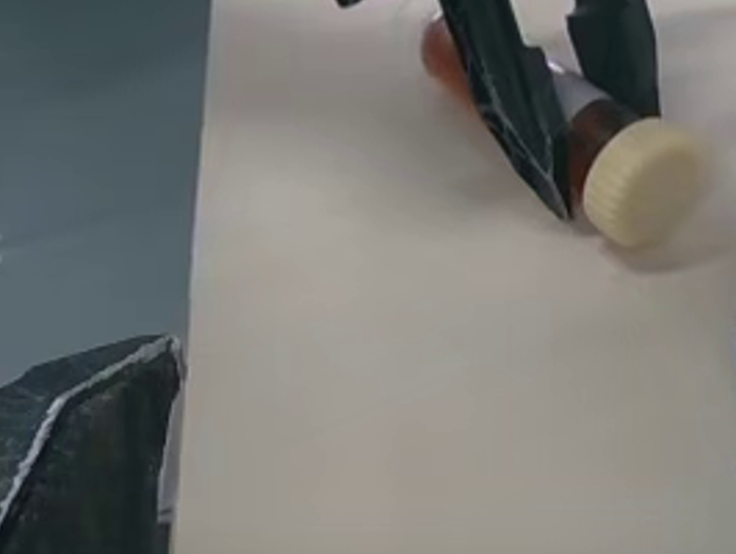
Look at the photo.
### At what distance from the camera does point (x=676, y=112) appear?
Approximately 12.6 in.

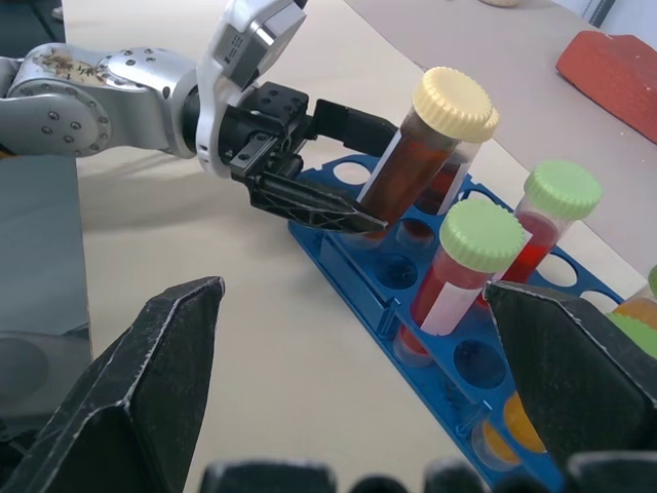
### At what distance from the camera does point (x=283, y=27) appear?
Approximately 7.7 in.

